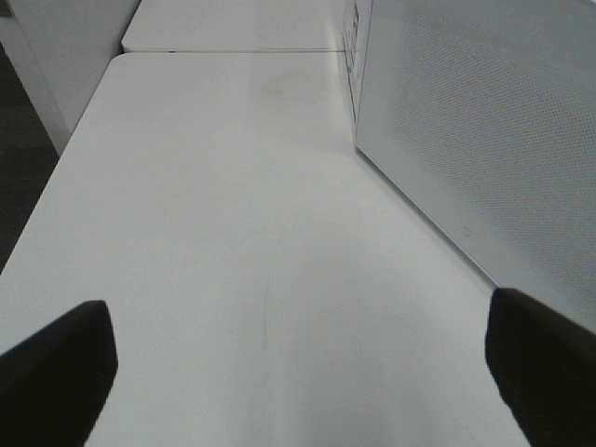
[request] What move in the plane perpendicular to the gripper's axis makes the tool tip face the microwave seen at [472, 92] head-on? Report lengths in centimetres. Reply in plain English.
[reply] Adjust 13.9cm to the right and 2.6cm up.
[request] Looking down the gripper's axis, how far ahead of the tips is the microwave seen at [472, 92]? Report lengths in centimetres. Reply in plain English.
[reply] 25.7cm more.
